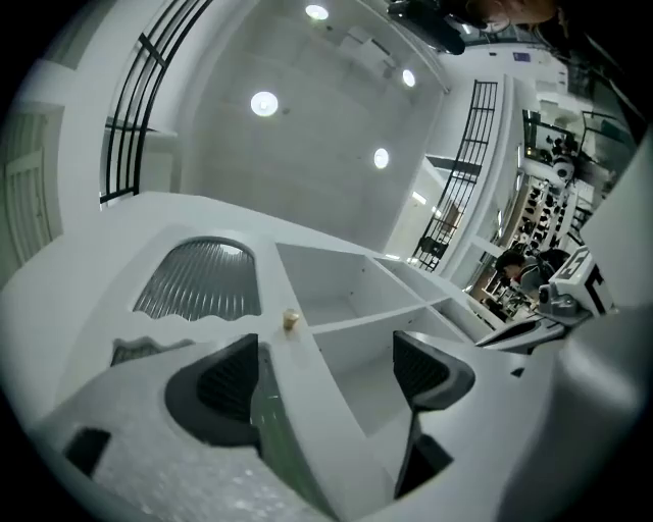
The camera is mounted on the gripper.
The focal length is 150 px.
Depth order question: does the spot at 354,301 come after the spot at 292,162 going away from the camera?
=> no
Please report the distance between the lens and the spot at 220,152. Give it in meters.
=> 3.02 m
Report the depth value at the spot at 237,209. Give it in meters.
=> 1.52 m
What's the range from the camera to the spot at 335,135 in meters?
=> 3.80 m
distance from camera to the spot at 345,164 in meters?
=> 4.43 m
